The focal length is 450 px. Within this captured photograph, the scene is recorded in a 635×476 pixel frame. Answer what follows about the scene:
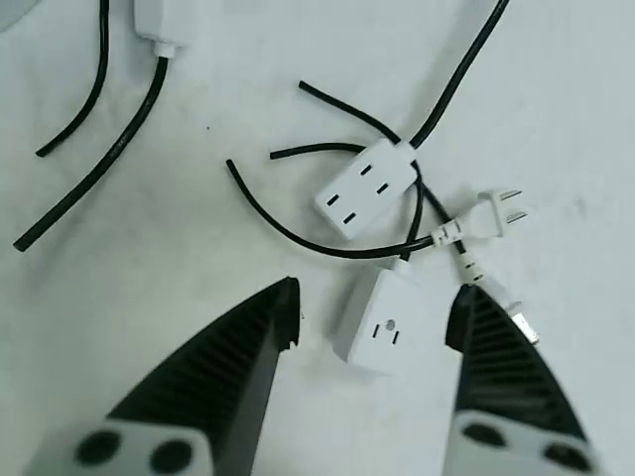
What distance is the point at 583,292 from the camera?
0.23 meters

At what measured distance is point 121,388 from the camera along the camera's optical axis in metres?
0.24

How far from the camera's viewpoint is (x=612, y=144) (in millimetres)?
237

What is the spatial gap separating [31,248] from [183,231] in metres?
0.09

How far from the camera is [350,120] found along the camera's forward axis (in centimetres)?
24.4

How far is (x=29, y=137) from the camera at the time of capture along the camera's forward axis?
25.1 cm

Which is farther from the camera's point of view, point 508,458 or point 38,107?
point 38,107

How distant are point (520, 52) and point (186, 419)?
247 millimetres

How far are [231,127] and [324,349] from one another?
0.13 meters

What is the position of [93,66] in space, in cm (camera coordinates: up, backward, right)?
(9.6, -25.1, -13.1)

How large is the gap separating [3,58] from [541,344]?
0.34 m

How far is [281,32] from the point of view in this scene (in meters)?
0.25

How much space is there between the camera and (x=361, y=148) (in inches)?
9.35

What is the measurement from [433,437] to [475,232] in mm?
109

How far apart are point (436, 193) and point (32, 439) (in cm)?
25.7

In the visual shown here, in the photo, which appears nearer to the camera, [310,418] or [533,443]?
[533,443]

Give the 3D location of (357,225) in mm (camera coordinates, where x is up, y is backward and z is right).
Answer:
(6, -220, 15)

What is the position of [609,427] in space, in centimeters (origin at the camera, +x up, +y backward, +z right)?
(-9.7, -22.8, 14.4)

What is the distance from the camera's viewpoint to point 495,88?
0.24 m

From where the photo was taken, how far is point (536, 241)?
0.23 meters

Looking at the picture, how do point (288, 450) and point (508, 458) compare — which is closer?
point (508, 458)
